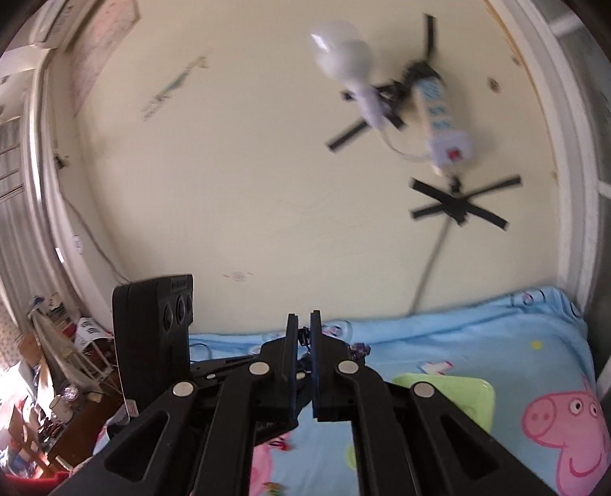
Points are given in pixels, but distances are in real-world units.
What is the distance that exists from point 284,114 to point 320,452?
1.877ft

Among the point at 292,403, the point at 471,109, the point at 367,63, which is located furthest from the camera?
the point at 471,109

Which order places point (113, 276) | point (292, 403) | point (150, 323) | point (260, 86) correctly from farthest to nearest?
1. point (113, 276)
2. point (260, 86)
3. point (150, 323)
4. point (292, 403)

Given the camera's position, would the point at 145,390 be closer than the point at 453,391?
Yes

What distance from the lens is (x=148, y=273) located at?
706 mm

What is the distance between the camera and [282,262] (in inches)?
20.47

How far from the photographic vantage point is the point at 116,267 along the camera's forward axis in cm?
73.0

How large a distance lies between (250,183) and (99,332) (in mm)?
926

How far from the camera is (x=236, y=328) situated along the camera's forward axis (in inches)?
25.79

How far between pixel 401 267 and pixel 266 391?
0.419m

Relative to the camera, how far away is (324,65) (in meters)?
0.259

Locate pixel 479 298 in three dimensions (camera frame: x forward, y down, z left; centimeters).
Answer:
(40.0, 9.8, -35.7)

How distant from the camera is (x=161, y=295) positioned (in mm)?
107

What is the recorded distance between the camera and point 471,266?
1.272 feet

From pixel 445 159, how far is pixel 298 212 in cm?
28.0

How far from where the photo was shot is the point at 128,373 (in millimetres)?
81

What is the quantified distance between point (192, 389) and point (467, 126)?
0.461 metres

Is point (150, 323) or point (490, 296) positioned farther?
point (490, 296)

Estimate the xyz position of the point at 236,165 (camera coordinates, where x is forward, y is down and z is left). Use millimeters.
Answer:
(466, -169, 141)

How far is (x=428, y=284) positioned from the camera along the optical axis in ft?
1.414

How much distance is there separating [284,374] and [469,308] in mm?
465

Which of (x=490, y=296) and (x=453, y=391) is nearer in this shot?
(x=453, y=391)

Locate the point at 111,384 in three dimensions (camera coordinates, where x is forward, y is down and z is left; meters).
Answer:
(0.601, 0.510, 0.746)
